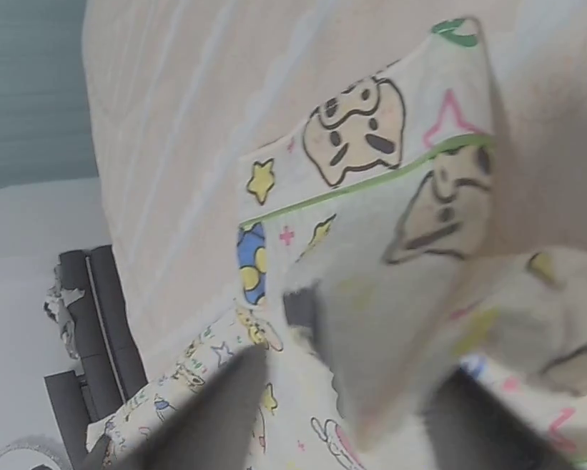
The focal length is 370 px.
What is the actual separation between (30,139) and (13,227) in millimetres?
513

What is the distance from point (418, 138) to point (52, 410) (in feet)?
8.025

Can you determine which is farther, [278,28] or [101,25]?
[101,25]

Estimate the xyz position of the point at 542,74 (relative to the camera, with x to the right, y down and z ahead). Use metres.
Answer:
(0.067, -0.041, 0.080)

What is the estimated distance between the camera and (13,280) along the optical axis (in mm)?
1936

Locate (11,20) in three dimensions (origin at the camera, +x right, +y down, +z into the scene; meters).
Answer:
(-1.146, -0.770, 1.097)

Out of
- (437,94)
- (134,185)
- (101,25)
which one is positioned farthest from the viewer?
(101,25)

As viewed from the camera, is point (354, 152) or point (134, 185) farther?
point (134, 185)

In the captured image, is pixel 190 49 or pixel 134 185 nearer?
pixel 190 49

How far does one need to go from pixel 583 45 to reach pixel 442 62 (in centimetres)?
4.1

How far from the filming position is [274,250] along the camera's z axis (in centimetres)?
18.0

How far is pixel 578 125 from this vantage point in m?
0.076

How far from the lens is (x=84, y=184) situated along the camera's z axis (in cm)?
221.3

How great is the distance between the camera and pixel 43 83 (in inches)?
57.71

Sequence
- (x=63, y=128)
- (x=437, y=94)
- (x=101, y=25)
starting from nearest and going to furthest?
(x=437, y=94) < (x=101, y=25) < (x=63, y=128)

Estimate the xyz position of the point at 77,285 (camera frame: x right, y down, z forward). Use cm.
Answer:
(-119.6, 31.7, 194.3)

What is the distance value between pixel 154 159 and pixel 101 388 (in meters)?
1.859

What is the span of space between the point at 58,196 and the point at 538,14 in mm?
2527

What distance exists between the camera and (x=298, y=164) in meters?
0.163

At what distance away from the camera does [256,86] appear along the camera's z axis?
194 mm

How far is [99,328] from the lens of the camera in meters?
1.900

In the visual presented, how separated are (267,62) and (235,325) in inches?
7.05

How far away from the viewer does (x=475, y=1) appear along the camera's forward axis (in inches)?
3.48
